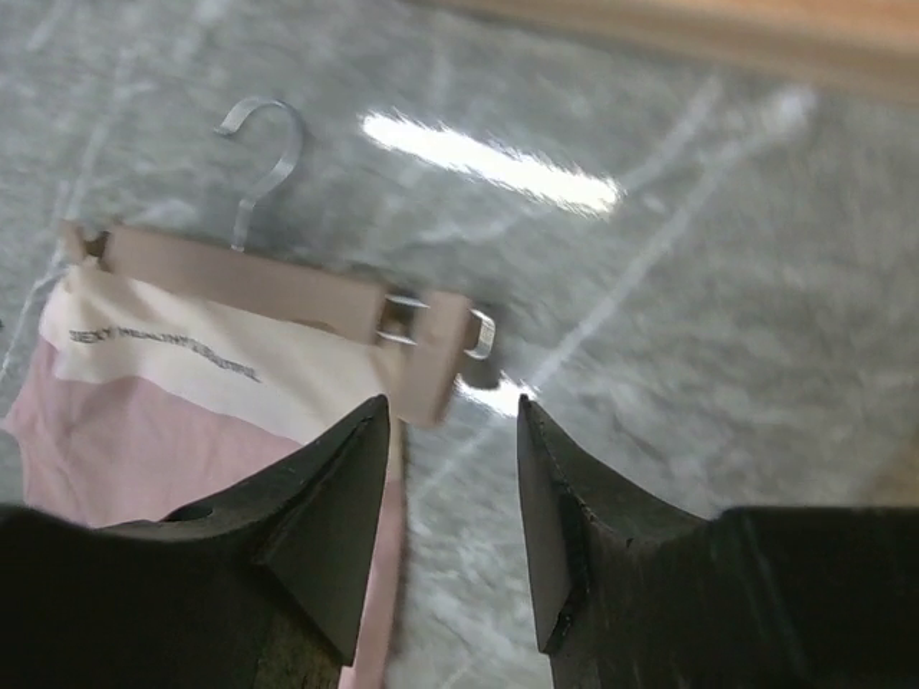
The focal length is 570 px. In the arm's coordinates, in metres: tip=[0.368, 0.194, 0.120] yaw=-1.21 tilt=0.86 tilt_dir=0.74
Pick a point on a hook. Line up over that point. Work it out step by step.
Hook: pixel (247, 106)
Spot straight below the gripper: (557, 361)
Offset right in the picture ~ -0.165 m
Offset up in the picture ~ 0.127 m
Picture right, in the arm's axes = (cos(yaw), sin(yaw)) = (cos(-1.21), sin(-1.21)) = (0.353, -0.936)
Picture up, in the arm's axes = (-sin(yaw), cos(yaw)) = (0.936, 0.353)
Move = offset right * picture right + offset up * picture up = -0.165 * (0.353, -0.936) + 0.127 * (0.936, 0.353) = (0.061, 0.199) m
Goal = tip + move = (0.368, 0.194) + (0.061, 0.199) = (0.429, 0.393) m
Distance to move = sqrt(0.061**2 + 0.199**2) = 0.208 m
Lined up before the move (within 0.02 m)? 0.208 >= 0.02, so no
